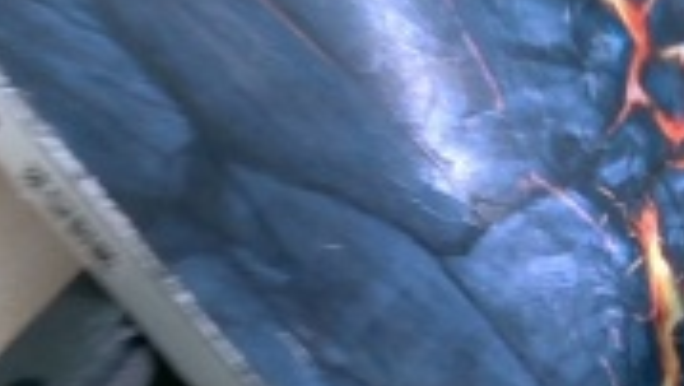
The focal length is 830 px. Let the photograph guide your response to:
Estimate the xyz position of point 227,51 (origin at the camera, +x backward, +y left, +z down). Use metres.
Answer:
(-0.084, 0.011, -0.014)

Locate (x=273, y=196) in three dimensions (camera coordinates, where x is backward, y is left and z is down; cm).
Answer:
(-8.3, 0.7, 0.0)

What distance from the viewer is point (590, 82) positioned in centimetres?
9.6

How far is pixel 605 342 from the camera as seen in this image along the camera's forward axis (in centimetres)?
9.0

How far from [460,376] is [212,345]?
0.027m

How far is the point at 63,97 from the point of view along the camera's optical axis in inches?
3.07

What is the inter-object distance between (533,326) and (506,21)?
3.4cm

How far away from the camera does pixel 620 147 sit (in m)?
0.095

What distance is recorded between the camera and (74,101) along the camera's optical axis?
78 millimetres

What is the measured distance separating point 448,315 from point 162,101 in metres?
0.036

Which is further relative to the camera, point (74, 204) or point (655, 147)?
point (655, 147)

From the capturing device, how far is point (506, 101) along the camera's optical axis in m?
0.092

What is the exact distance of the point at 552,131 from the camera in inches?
3.66

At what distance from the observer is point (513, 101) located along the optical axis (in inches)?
3.63

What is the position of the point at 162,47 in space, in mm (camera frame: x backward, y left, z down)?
(-82, 17, -14)

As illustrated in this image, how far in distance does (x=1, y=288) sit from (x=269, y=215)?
51mm

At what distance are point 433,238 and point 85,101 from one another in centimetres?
3.7

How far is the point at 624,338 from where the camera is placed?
3.60 inches
